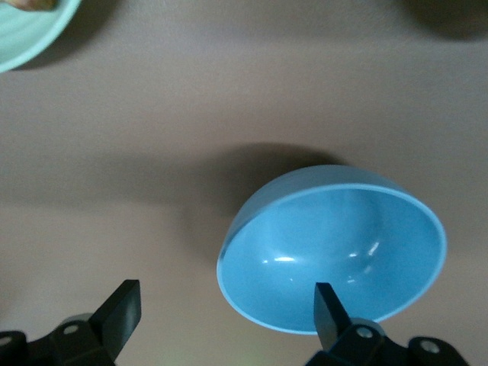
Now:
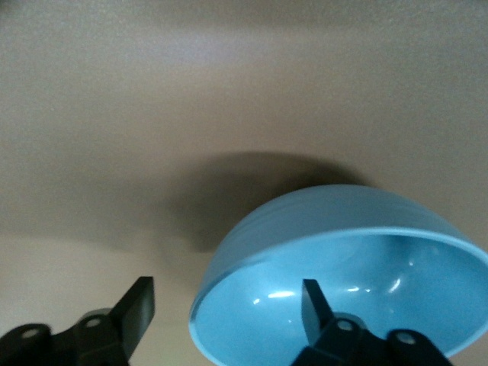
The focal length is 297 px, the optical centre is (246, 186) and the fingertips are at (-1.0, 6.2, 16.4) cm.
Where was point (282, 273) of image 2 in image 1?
[284, 243]
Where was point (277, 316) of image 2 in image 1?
[281, 275]
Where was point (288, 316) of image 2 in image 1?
[290, 276]
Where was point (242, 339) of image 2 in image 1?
[254, 289]
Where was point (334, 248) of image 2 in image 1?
[326, 220]
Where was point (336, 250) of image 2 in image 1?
[327, 222]
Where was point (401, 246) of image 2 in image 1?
[377, 216]
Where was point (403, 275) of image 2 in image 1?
[379, 238]
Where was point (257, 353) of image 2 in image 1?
[266, 302]
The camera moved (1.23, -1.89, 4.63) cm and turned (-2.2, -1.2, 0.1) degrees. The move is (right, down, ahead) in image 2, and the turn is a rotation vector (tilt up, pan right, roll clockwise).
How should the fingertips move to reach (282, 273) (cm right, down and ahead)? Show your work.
Same point in image 1: (284, 243)
Lens distortion: small
With the camera's turn undone = (284, 243) rotated by (2.2, 1.2, -0.1) degrees = (290, 231)
Shift in y = 231 - 273 = -42 px
Pixels from centre = 231 - 186 = 45 px
Depth = (focal length * move down - pixels from centre * move ahead) / shift = (297 * (-1.89) - 45 * 4.63) / (-42) = (-561.33 - 208.35) / (-42) = -769.68 / (-42) = 18.3 cm
Right of the camera = (x - centre x) * depth / focal length = (282 - 246) * 18.3 / 297 = 2.2 cm
Down from the camera = (y - centre y) * depth / focal length = (273 - 186) * 18.3 / 297 = 5.4 cm
Offset = (right, down, depth) - fingertips = (2.2, 5.4, 18.3) - (-1.0, 6.2, 16.4) = (3.2, -0.8, 1.9) cm
Is that point where the fingertips would close? no
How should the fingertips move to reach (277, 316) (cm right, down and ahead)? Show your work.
Same point in image 1: (281, 275)
Lens distortion: small
With the camera's turn undone = (281, 275) rotated by (2.2, 1.2, -0.1) degrees = (287, 263)
Shift in y = 263 - 316 = -53 px
Pixels from centre = 263 - 186 = 77 px
Depth = (focal length * move down - pixels from centre * move ahead) / shift = (297 * (-1.89) - 77 * 4.63) / (-53) = (-561.33 - 356.51) / (-53) = -917.84 / (-53) = 17.3 cm
Right of the camera ~ 1.9 cm
Down from the camera ~ 7.7 cm
Offset = (right, down, depth) - fingertips = (1.9, 7.7, 17.3) - (-1.0, 6.2, 16.4) = (2.9, 1.5, 0.9) cm
Is that point where the fingertips would close? maybe
